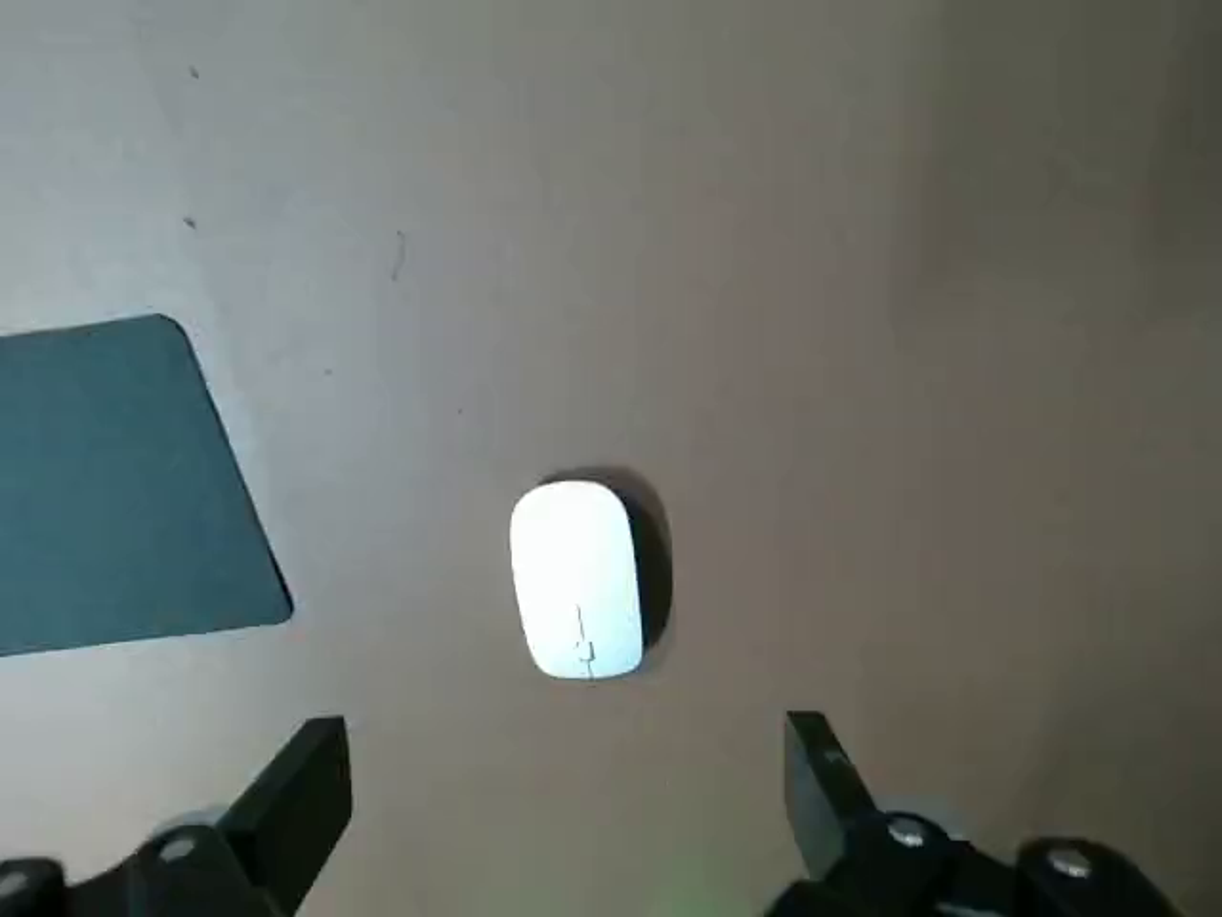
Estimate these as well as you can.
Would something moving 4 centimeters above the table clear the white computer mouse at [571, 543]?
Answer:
yes
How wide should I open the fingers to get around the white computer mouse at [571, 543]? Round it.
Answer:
6 centimeters
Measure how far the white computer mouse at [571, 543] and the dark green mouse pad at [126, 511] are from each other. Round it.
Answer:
22 centimeters
